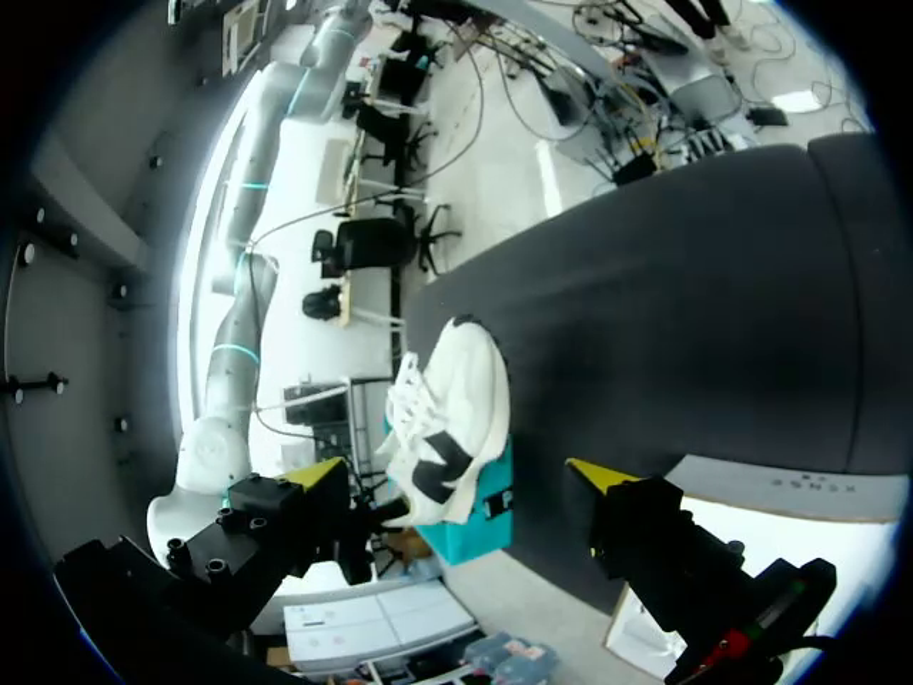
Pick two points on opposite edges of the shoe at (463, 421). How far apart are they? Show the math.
Actual size ≈ 13.1 cm
Endpoints: (388, 421), (508, 421)
Size in the image = 508 - 388 = 120 px
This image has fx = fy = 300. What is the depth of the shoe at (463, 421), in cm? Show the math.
Distance = focal length × actual size / size in the image = 300 × 13.1 / 120 = 32.8 cm
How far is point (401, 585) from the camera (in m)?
2.581
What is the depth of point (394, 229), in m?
2.049
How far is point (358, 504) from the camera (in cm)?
33.2
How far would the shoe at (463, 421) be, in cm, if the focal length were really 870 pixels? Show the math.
Distance = focal length × actual size / size in the image = 870 × 13.1 / 120 = 95.0 cm
